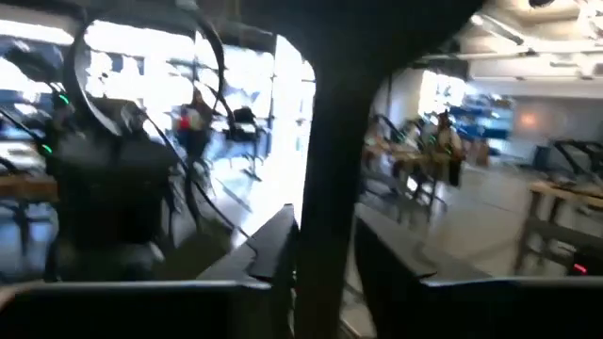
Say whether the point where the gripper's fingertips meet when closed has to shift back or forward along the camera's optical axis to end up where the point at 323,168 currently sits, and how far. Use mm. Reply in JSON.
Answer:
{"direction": "back", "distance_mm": 23}

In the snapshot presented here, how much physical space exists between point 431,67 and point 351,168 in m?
5.426

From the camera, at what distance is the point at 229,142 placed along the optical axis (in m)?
4.560

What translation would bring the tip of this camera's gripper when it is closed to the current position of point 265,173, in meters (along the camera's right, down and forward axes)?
(-0.557, 0.091, 4.652)

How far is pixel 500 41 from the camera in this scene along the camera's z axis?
4.559 m

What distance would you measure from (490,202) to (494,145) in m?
0.905

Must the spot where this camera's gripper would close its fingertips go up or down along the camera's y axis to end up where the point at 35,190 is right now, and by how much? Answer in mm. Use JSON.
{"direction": "down", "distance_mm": 83}

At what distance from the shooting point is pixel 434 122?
3781mm

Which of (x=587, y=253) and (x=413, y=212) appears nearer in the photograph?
(x=587, y=253)

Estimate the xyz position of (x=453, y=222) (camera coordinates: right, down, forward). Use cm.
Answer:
(183.3, 67.2, 365.5)

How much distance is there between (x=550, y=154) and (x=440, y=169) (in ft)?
6.824

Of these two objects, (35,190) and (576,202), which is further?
(576,202)

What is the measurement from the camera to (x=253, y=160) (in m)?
4.715

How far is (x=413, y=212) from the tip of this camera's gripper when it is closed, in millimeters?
3830

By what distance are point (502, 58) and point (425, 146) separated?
236.3 cm

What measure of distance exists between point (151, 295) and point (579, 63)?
234.43 inches

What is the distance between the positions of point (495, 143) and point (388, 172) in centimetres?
220.1

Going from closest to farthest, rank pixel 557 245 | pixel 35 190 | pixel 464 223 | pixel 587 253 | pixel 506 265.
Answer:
pixel 35 190, pixel 587 253, pixel 557 245, pixel 506 265, pixel 464 223

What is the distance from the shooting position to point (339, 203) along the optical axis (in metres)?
0.087

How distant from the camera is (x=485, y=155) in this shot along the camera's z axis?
474.0cm

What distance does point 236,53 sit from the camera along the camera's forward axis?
14.250 ft

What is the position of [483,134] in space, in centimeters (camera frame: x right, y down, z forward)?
(284.1, -50.3, 472.4)

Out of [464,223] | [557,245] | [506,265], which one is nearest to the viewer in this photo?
[557,245]

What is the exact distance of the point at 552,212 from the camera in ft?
8.481

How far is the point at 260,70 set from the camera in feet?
14.751

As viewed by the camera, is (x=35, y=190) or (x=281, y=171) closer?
(x=35, y=190)

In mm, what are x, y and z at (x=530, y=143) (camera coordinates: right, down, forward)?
(3421, -341, 4509)
